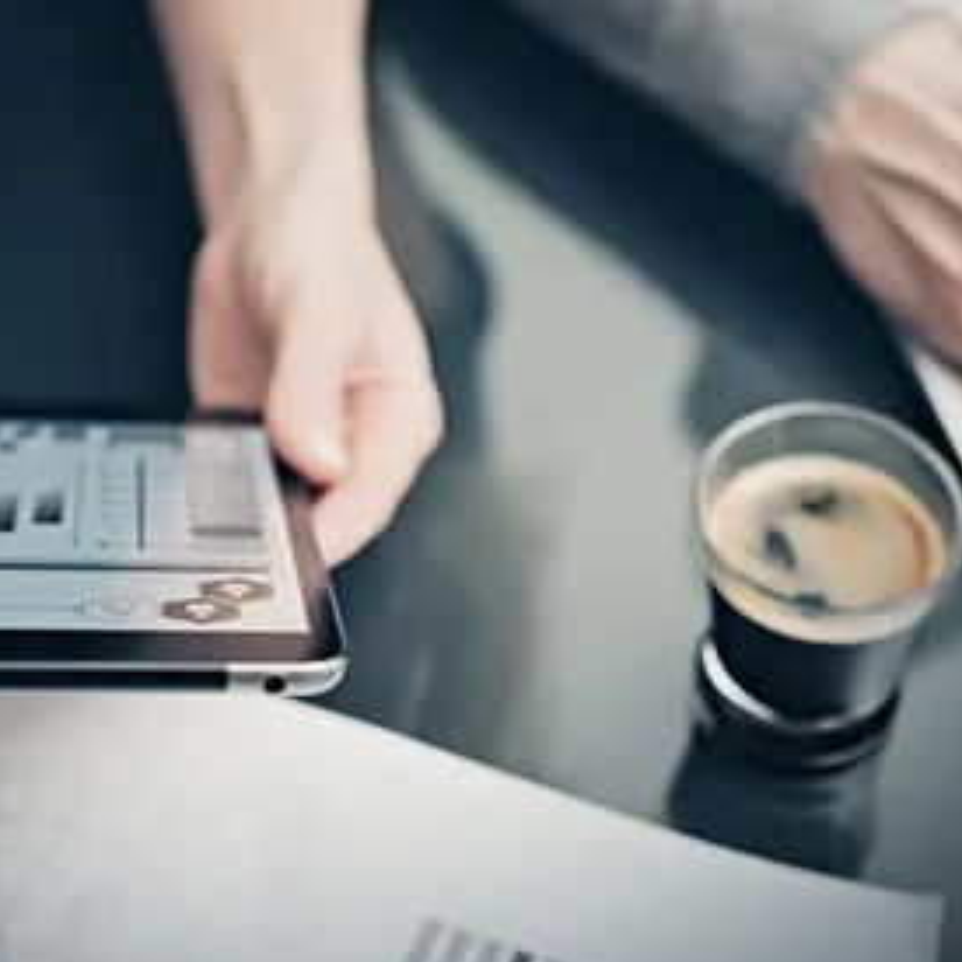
Before the grasp: does the glass coffee cup fit within a 40 mm grip aperture?
No.

